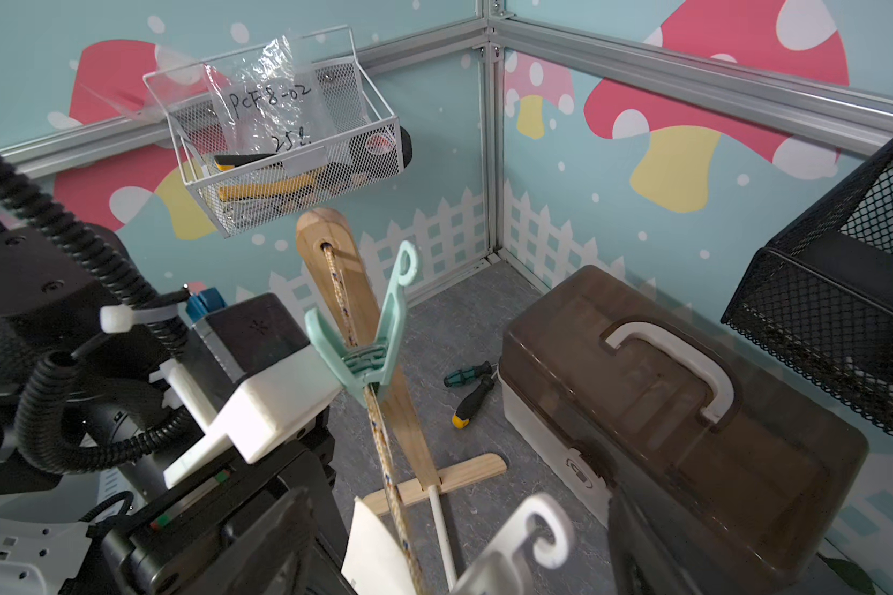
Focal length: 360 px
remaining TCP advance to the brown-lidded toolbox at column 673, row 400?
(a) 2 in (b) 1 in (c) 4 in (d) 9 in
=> (d) 9 in
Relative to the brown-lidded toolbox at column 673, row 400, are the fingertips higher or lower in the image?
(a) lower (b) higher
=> (a) lower
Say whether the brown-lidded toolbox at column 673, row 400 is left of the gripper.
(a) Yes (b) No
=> (b) No
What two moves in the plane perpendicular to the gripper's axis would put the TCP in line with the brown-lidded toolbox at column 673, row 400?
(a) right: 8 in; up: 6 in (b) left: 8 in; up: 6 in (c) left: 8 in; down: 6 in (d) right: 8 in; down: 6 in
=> (d) right: 8 in; down: 6 in
